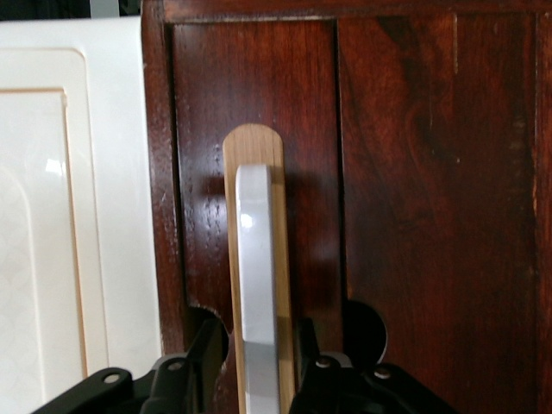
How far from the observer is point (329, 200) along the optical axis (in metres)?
0.164

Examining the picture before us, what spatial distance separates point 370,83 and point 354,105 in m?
0.013

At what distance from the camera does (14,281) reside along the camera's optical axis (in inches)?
6.65

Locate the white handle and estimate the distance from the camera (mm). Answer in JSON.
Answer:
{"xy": [257, 250], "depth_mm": 135}

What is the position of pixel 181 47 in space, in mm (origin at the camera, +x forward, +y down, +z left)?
(159, -79, 46)

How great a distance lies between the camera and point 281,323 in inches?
6.18

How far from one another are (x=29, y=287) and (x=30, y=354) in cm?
3.5

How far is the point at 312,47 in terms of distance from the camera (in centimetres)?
15.9

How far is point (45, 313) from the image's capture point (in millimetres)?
171

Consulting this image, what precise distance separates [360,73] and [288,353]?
5.41 inches

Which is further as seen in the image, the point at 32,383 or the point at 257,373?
the point at 32,383

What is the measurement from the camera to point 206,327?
0.477 feet

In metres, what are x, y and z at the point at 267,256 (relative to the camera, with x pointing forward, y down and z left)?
(0.135, 0.018, 0.004)

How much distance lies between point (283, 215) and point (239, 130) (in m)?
0.045

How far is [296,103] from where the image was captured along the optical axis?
0.161 m

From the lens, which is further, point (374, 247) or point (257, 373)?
point (374, 247)

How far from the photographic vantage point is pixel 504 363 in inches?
6.76
